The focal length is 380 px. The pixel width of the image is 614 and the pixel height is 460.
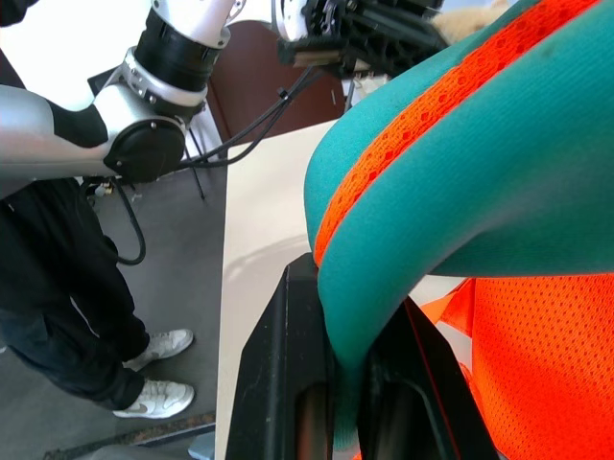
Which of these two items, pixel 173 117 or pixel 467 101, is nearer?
pixel 467 101

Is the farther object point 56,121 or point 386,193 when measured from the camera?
point 56,121

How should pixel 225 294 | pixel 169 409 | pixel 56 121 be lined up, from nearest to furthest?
pixel 56 121
pixel 225 294
pixel 169 409

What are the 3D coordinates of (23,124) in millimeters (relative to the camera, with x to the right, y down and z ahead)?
(-193, -74, 260)

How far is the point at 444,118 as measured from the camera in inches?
2.17

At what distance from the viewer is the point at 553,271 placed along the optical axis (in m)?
0.069

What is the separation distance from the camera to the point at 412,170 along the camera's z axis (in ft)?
0.179

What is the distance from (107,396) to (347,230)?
1059 mm

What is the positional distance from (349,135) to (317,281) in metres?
0.032

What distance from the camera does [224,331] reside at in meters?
0.359

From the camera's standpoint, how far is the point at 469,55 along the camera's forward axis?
0.196ft

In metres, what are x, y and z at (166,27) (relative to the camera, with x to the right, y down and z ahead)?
(-0.099, -0.148, 0.272)

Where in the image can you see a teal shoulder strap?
[432, 191]

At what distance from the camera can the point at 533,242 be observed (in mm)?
65

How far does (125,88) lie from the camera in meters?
0.302

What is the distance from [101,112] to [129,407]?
881mm

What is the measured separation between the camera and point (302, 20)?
0.210 meters
